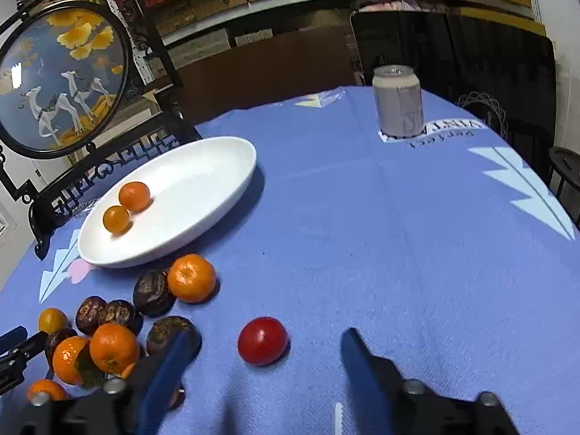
width of the lone tomato at x=262, y=340 in scene (inches): 1.3
farther from viewpoint the framed round screen at x=58, y=95 vs the lone tomato at x=262, y=340: framed round screen
the can at x=398, y=102 depth value (inches): 10.6
depth of the white dish at x=209, y=189 (inches): 13.1
depth reading for the worktop at x=399, y=244 (inches): 7.7
